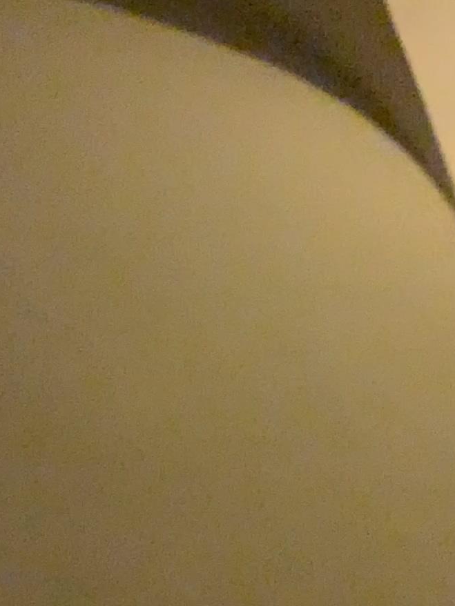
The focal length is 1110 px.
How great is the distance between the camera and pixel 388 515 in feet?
8.19

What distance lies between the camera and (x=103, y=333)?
263cm

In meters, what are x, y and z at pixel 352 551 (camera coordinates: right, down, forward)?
(0.28, 0.55, 2.43)

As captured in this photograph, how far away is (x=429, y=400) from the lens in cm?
270

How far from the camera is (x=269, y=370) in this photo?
2.66 metres

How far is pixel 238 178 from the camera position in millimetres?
2997

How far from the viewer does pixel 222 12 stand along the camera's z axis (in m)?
3.37

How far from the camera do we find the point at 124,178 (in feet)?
9.57

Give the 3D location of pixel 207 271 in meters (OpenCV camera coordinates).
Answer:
(-0.05, -0.08, 2.79)

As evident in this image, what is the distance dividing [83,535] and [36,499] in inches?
5.1

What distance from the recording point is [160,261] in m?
2.79

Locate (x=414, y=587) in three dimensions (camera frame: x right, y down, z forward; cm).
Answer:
(41, 62, 240)

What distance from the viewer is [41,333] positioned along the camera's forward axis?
8.50ft
